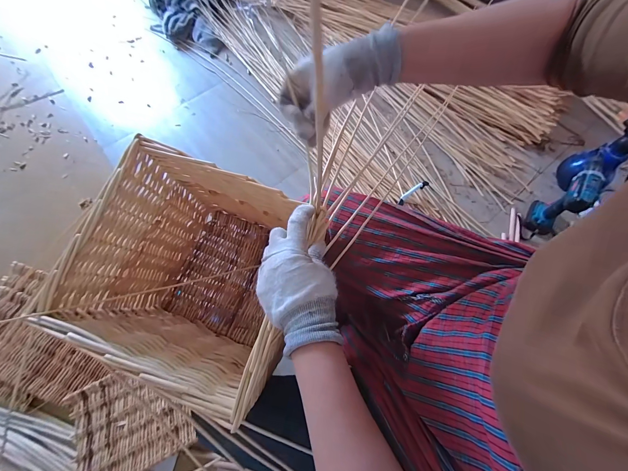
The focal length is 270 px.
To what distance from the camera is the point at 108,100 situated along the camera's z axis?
3.739 feet

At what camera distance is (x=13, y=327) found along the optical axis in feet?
2.550

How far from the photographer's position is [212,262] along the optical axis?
624 mm

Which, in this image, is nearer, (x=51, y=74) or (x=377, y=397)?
(x=377, y=397)

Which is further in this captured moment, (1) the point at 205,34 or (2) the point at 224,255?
(1) the point at 205,34

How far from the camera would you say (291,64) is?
1.203m

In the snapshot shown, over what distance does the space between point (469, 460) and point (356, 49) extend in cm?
48.4

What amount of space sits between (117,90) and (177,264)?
104.5 cm

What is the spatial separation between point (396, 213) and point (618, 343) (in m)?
0.344

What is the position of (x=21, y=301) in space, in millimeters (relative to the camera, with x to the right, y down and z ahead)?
(-881, 200, 806)

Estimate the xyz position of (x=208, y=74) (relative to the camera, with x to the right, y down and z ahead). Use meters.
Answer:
(-0.469, -0.714, 1.188)

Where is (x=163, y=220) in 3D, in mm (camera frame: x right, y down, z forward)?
(-282, -29, 503)

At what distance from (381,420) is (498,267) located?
0.294 m

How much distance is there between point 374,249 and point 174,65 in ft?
4.286

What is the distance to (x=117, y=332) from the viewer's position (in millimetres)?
393

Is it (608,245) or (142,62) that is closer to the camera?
(608,245)

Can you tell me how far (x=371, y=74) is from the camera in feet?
1.018

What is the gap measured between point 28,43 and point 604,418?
7.113ft

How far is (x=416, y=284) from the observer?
459 millimetres

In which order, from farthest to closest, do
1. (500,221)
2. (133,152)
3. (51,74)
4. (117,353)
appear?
(51,74), (500,221), (133,152), (117,353)

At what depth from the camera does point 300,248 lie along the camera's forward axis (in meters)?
0.298

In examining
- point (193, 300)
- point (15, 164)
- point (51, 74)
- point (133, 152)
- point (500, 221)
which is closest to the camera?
point (133, 152)

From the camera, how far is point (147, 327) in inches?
17.92
